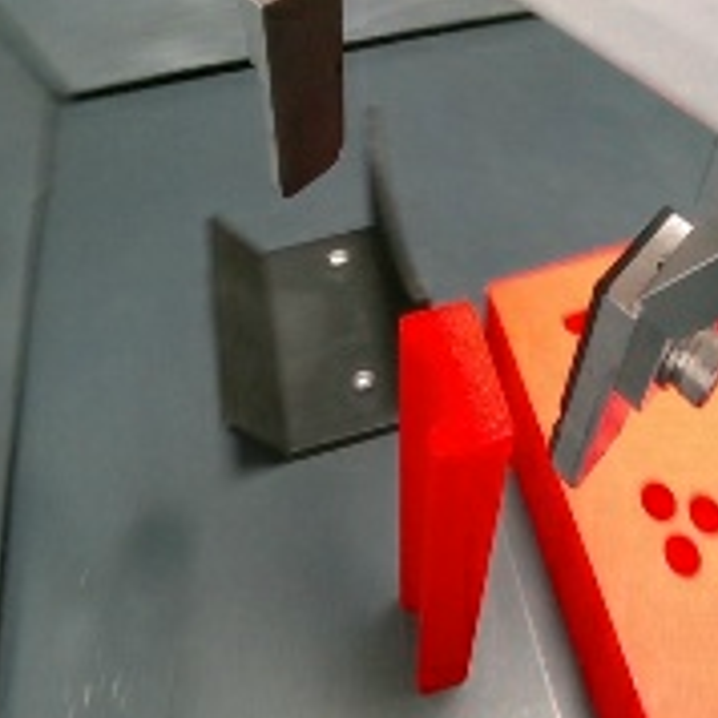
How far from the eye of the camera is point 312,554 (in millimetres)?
316

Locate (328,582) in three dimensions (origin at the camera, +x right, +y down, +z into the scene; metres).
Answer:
(-0.015, 0.083, 0.308)

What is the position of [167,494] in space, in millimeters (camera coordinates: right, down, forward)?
(-102, 54, 338)

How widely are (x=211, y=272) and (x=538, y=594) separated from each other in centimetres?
22.0

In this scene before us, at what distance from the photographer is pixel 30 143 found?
469 mm

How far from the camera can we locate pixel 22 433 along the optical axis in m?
0.362

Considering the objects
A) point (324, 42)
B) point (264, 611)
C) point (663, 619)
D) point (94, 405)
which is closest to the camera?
point (324, 42)

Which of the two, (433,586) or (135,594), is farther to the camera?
(135,594)

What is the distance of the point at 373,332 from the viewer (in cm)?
37.4

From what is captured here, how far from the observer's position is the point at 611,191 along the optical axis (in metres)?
0.434

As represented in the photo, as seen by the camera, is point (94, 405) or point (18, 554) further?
point (94, 405)

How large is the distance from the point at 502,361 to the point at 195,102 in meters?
0.311

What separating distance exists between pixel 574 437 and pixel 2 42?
51.6 centimetres

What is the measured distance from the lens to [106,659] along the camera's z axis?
0.296 metres

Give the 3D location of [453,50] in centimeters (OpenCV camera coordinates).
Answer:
(7.8, -18.9, 52.6)

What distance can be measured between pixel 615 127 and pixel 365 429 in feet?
0.900

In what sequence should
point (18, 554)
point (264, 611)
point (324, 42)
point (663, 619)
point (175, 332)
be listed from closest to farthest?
1. point (324, 42)
2. point (663, 619)
3. point (264, 611)
4. point (18, 554)
5. point (175, 332)

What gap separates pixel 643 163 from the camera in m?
0.446

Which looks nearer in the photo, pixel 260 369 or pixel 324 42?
pixel 324 42

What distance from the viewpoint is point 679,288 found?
0.311 ft

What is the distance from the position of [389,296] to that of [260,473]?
0.109 meters

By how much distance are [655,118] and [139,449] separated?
40.2 centimetres

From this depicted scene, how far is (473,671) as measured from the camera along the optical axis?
0.926 feet
